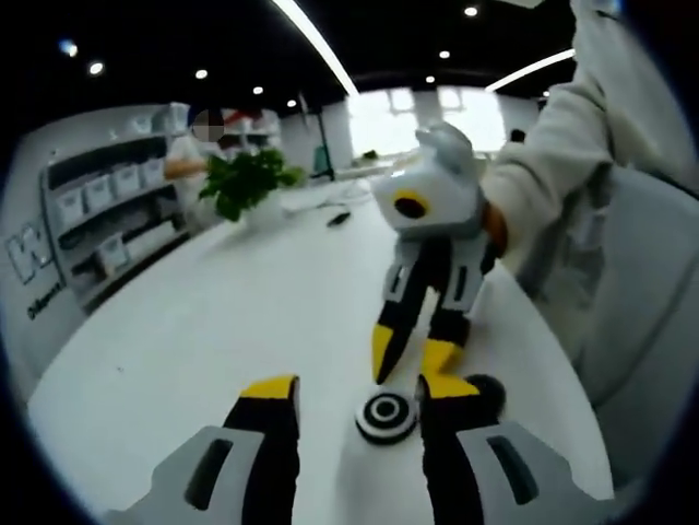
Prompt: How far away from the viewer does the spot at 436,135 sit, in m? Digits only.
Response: 0.13

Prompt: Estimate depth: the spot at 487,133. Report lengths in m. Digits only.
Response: 3.89

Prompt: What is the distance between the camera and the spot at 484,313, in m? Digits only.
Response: 0.23

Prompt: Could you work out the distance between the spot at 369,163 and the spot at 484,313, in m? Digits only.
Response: 4.00

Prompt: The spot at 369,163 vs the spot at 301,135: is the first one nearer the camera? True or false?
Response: true

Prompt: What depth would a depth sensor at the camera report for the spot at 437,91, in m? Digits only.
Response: 3.75

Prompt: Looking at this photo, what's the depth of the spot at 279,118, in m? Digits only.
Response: 4.24

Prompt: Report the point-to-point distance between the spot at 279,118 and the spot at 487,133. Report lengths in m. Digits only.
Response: 4.66

